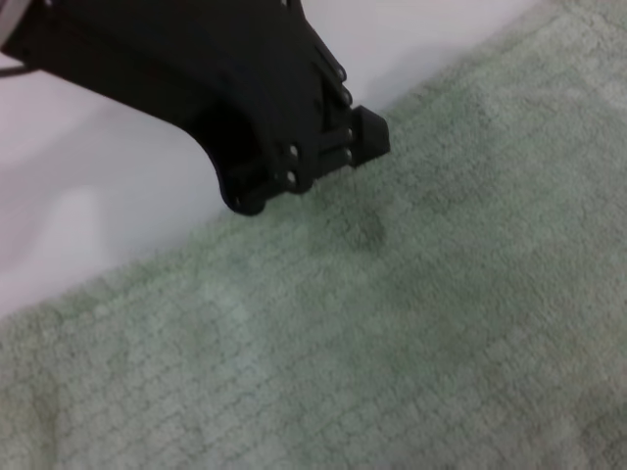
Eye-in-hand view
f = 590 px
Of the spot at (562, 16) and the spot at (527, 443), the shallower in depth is the spot at (527, 443).
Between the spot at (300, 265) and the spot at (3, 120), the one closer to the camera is the spot at (300, 265).
